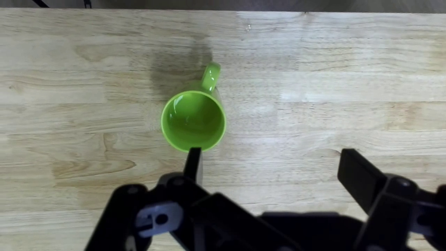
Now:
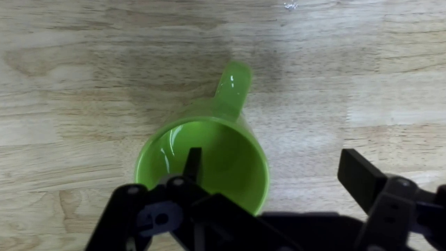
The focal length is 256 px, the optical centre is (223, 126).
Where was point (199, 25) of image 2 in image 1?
[194, 37]
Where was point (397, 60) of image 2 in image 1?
[308, 64]
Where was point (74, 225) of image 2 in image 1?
[111, 155]
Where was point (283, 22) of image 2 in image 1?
[242, 38]
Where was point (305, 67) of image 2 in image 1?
[255, 65]
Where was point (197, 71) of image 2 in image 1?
[191, 64]
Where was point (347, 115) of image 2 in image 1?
[280, 95]
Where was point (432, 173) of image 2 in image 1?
[329, 132]
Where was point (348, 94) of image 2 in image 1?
[280, 82]
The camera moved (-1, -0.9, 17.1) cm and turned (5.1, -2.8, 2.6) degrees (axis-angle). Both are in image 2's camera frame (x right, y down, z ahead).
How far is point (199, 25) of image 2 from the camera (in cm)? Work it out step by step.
Match in image 1: (194, 37)
Lens distortion: small
Corrected for the turn = (194, 37) rotated by (-5.1, 2.8, -2.6) degrees = (204, 63)
Shift in y = 63 - 25 = 38 px
Pixels from centre = 63 - 126 = -63 px
Depth = (focal length × move down - pixels from centre × move ahead) / shift = (256 × (-0.9) - (-63) × 17.1) / 38 = (-230.4 - (-1077.3)) / 38 = 846.9 / 38 = 22.3 cm
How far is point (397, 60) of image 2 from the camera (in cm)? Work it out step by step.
Match in image 1: (308, 64)
Lens distortion: small
Corrected for the turn = (308, 64) rotated by (-5.1, 2.8, -2.6) degrees = (318, 83)
Shift in x = 318 - 397 = -79 px
Pixels from centre = 318 - 223 = 95 px
Depth = (focal length × move right - pixels from centre × move ahead) / shift = (256 × (-1) - 95 × 17.1) / (-79) = (-256 - 1624.5) / (-79) = -1880.5 / (-79) = 23.8 cm
